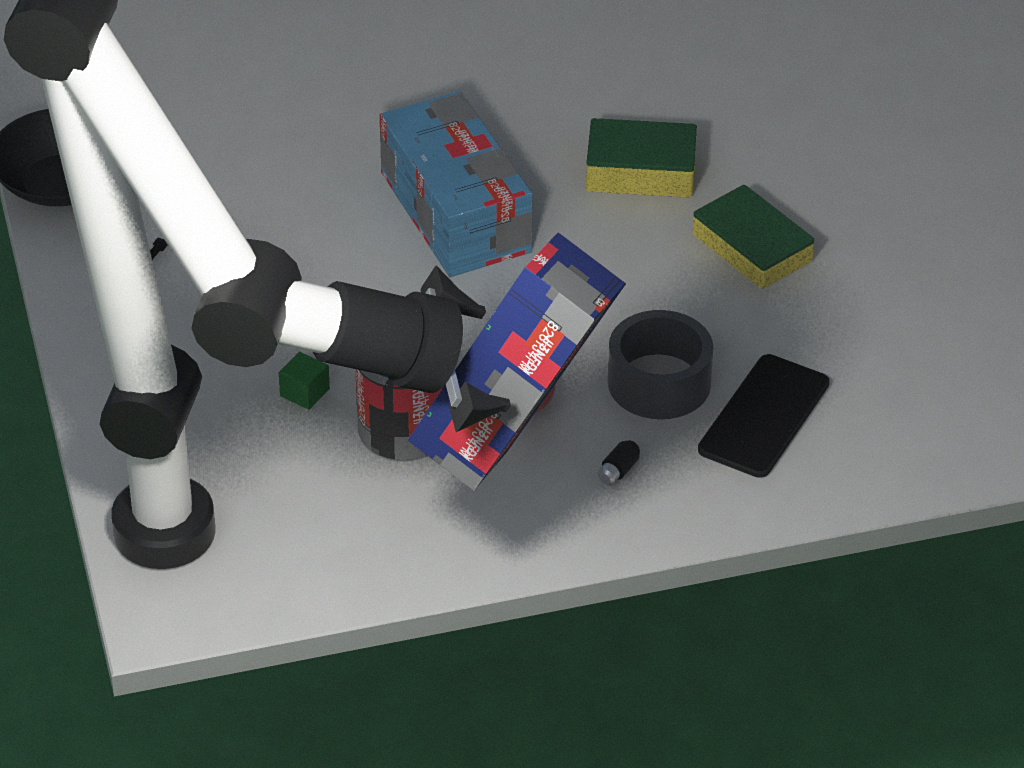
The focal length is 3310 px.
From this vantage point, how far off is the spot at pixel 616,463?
2.99 m
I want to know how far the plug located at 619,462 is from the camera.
2.99 m
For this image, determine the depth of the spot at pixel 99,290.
2.72 m
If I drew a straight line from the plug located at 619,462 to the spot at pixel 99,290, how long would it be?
0.53 m
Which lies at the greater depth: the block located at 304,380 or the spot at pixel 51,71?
the block located at 304,380
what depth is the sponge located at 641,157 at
3.26 m
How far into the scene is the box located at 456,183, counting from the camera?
3.17 m
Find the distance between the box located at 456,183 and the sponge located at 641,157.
0.20 m
